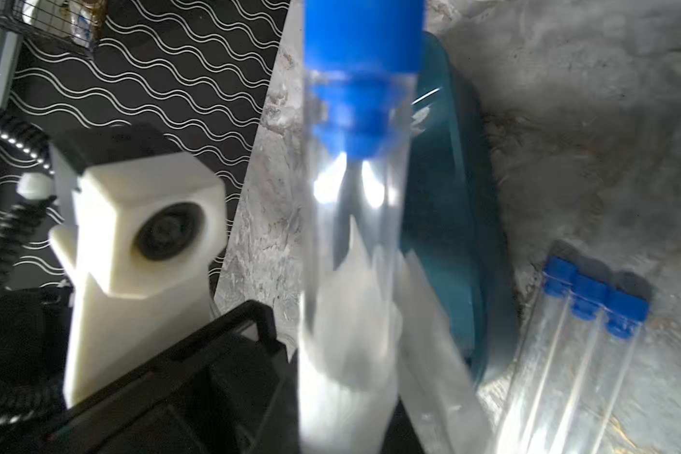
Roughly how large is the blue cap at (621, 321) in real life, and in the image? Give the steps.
True size ~ 2.0 cm
Endpoints: (617, 336), (630, 295)
Size in pixels = sqrt((630 - 617)**2 + (336 - 295)**2) = 43 px
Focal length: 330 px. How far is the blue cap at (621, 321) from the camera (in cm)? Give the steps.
Depth = focal length * true size / size in pixels = 330 * 2.0 / 43 = 15.3 cm
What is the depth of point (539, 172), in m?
0.214
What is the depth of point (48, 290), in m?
0.154
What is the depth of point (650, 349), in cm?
15.7
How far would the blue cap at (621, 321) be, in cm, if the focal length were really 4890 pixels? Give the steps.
Depth = focal length * true size / size in pixels = 4890 * 2.0 / 43 = 227.4 cm
